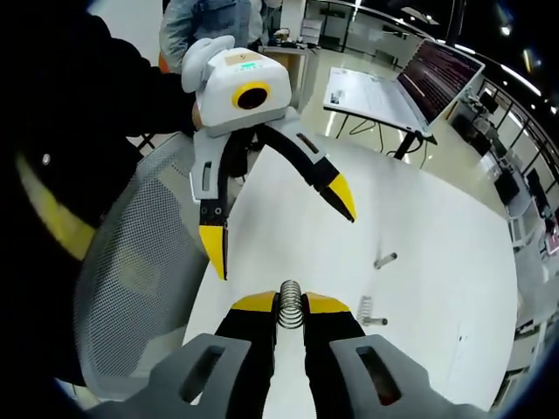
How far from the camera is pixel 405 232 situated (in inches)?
13.51

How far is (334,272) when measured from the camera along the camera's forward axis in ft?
0.963

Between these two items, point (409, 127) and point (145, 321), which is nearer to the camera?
point (145, 321)

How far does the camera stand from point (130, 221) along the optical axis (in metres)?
0.182

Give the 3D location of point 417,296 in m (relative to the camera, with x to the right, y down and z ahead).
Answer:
(0.256, 0.164, 0.272)

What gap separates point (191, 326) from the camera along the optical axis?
22.7 centimetres

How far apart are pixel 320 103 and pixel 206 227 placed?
2503mm

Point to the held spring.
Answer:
(290, 317)

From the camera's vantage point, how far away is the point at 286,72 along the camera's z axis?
103 mm

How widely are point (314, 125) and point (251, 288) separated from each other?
1896mm

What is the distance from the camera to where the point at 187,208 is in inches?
10.47

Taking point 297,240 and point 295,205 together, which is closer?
point 297,240

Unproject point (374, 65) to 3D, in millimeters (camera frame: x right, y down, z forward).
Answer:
(1611, -2752, 2319)

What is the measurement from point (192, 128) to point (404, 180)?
500mm

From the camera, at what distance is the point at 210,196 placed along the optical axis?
143 mm

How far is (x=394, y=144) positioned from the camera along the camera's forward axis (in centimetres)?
178.6

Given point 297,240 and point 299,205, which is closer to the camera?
point 297,240

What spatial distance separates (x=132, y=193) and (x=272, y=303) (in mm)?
230
